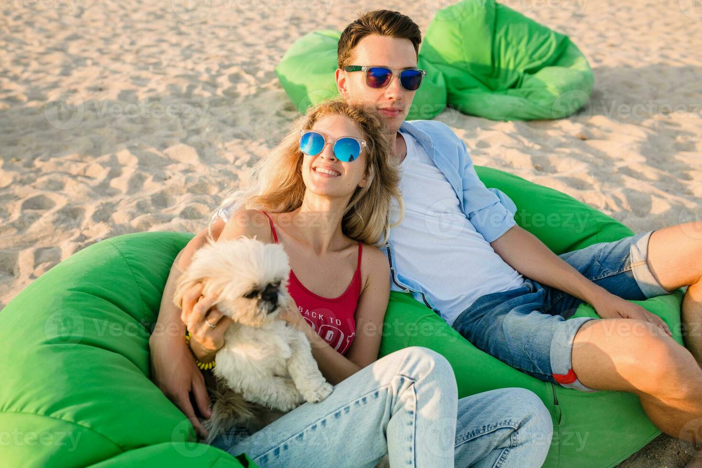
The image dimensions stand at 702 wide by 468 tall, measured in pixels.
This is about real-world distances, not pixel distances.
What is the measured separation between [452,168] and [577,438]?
1.50 meters

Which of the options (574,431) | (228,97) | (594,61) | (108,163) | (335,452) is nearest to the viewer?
(335,452)

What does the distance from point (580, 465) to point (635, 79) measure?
20.3ft

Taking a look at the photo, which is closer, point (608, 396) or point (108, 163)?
point (608, 396)

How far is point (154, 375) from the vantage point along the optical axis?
2.07 m

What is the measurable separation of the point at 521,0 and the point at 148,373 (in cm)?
1097

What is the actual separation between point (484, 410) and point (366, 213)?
1.07 m

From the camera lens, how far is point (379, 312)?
247 centimetres

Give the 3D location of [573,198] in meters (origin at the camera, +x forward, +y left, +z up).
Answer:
(3.64, -1.55, 0.25)

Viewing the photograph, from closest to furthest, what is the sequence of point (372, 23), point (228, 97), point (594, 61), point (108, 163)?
1. point (372, 23)
2. point (108, 163)
3. point (228, 97)
4. point (594, 61)

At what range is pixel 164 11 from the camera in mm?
9219

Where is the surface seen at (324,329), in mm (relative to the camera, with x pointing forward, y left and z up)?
(2307, 119, -423)

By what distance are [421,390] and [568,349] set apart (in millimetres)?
783

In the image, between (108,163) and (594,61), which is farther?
(594,61)

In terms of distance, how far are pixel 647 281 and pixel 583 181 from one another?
2198 mm

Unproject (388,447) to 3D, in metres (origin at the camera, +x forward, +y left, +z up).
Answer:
(1.90, -0.14, -0.77)

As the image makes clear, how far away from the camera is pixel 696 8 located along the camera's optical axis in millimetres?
9961

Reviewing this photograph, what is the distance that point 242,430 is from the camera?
204 centimetres

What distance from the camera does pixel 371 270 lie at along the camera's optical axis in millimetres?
2518

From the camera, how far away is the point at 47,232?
3.78 metres

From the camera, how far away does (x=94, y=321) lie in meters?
2.01

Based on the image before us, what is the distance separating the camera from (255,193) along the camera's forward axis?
2.71 m

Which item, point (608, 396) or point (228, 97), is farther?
point (228, 97)
